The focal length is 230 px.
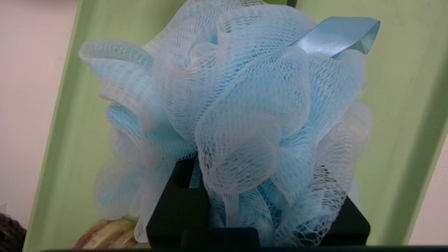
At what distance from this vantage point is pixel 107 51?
9.2 cm

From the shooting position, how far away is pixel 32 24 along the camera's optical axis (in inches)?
8.20

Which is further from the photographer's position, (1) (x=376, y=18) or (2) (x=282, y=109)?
(1) (x=376, y=18)

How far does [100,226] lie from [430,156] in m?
0.23

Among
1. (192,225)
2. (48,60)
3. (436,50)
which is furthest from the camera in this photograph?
(48,60)

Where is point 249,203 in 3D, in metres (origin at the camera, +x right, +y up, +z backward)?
(0.009, -0.026, -0.076)

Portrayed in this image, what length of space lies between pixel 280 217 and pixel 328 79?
0.05 metres

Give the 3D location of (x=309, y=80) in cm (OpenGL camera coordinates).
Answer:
(2.9, 1.6, -7.7)

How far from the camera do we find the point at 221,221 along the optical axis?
77mm

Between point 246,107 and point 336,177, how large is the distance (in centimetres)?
4.0

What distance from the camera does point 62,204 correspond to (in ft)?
0.66

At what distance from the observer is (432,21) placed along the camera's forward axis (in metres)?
0.14

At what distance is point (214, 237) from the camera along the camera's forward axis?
2.43 inches

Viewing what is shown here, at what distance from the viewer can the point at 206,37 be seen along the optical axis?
0.08 meters

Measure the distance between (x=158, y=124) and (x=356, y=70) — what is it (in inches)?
2.96

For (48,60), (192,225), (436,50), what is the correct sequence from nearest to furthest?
(192,225), (436,50), (48,60)

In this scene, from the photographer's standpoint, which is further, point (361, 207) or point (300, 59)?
point (361, 207)

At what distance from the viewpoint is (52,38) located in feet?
0.67

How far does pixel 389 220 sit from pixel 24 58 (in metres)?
0.33

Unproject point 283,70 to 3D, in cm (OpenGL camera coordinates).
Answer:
(2.0, 1.9, -7.5)

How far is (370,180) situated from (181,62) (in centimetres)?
14.8

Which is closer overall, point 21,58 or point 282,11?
point 282,11

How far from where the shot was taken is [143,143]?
0.305 ft
